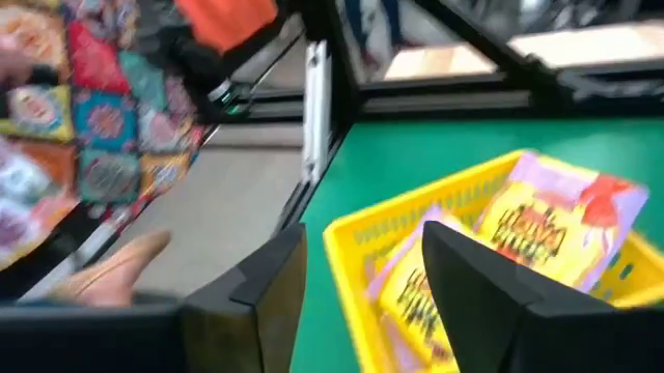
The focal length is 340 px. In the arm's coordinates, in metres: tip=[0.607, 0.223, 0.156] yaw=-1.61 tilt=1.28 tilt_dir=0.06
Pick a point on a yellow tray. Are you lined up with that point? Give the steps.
Yellow tray: pixel (357, 244)
Going straight down, the gripper lands: below the picture
Gap right in the picture ≈ -0.020 m
Gap up in the picture ≈ 0.085 m
Picture right, in the arm's axes = (cos(yaw), sin(yaw)) = (cos(-1.61), sin(-1.61)) = (-0.039, -0.999)
Picture up, in the arm's axes = (-sin(yaw), cos(yaw)) = (0.999, -0.039)
Move = gap right × picture right + gap up × picture up = -0.020 × (-0.039, -0.999) + 0.085 × (0.999, -0.039) = (0.086, 0.017) m
New position = tip + move = (0.607, 0.223) + (0.086, 0.017) = (0.693, 0.240) m
Distance to move = √(0.086² + 0.017²) = 0.088 m
Lined up (within 0.02 m)? 0.088 ≥ 0.02, so no
